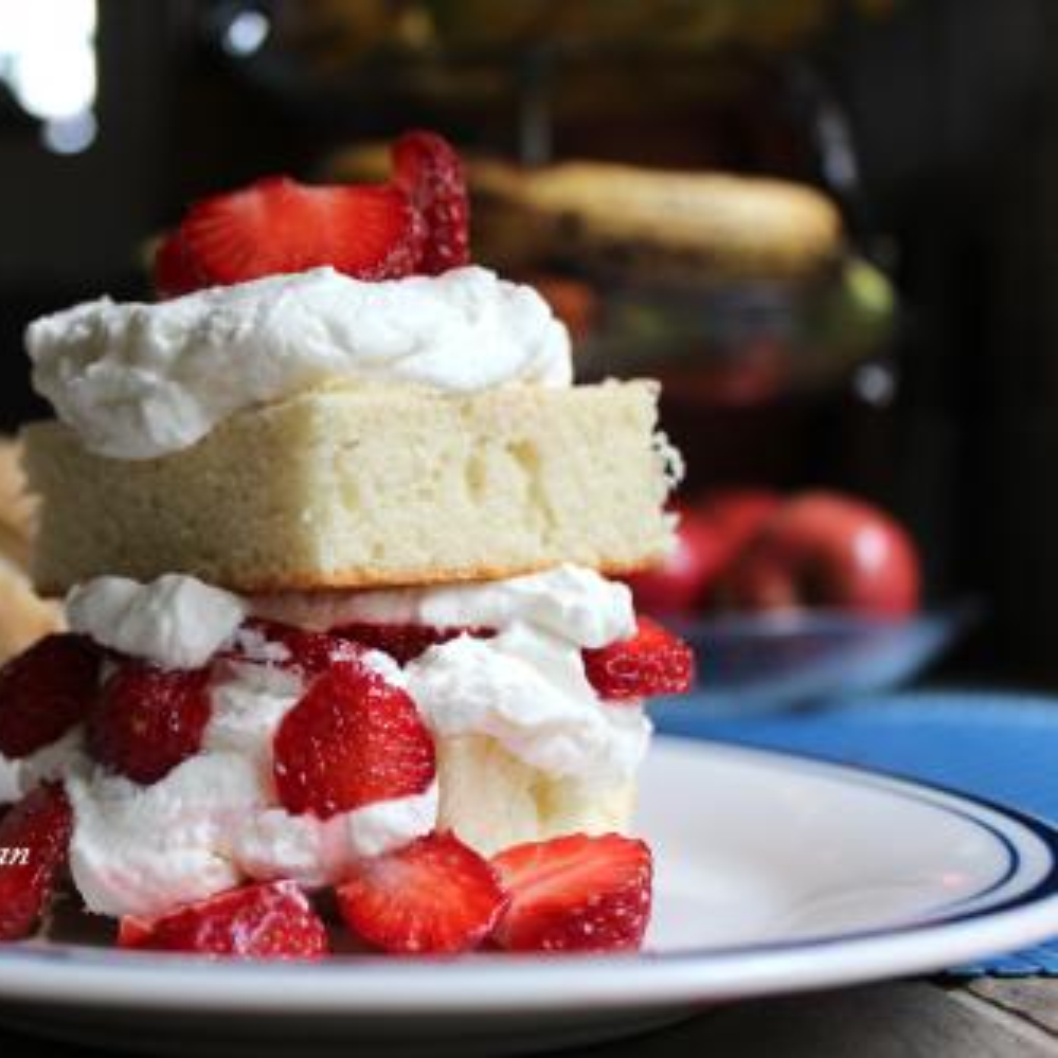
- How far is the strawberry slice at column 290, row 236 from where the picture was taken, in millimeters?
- About 470 millimeters.
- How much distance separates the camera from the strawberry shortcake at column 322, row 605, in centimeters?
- About 45.8 centimeters.
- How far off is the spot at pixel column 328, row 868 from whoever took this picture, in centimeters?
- About 44.3 centimeters.
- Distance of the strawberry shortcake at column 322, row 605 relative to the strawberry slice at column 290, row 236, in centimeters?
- About 5.3 centimeters.
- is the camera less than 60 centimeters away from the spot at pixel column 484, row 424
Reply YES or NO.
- YES.
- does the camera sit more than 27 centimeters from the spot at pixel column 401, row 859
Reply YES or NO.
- YES.
